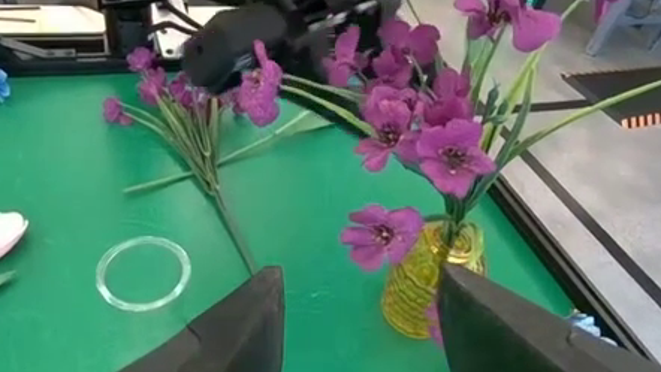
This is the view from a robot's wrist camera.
Which is closer: the spot at pixel (253, 47), the spot at pixel (280, 211)?
the spot at pixel (253, 47)

Tell me: the spot at pixel (610, 90) or the spot at pixel (47, 27), which is nearer the camera?
the spot at pixel (47, 27)

Compute the depth of the spot at pixel (495, 197) in camera coordinates. Write numbers in words.
twenty-two inches

Need depth of the spot at pixel (216, 286) from the camera. Write numbers in words.
sixteen inches

How far does the spot at pixel (280, 211) sit from the spot at pixel (47, 27)? Write numbers in words.
seventeen inches

How much is the distance from the spot at pixel (610, 90) to the spot at pixel (225, 203)? Write numbers in words.
one hundred twelve inches

The spot at pixel (225, 203) is how far from the camera? Write numbers in words.
eighteen inches

